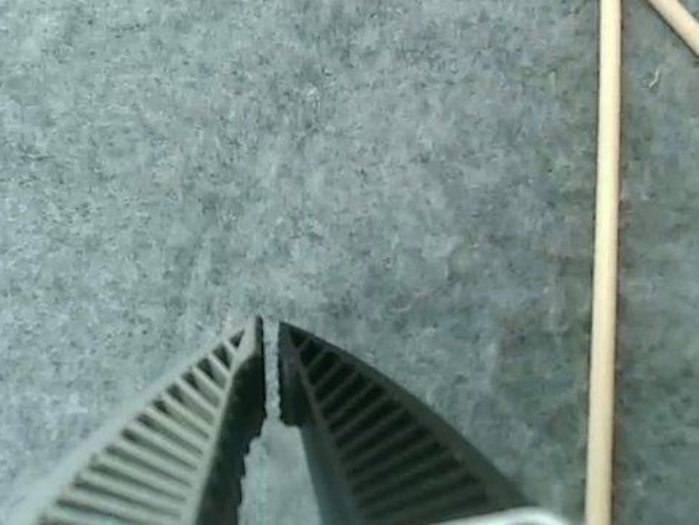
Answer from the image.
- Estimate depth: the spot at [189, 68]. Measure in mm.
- That's 189 mm.
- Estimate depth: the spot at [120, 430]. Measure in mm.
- That's 98 mm.
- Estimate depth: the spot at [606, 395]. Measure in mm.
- That's 175 mm.
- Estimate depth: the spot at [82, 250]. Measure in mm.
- That's 178 mm.
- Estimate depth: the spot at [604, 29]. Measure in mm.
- That's 195 mm.
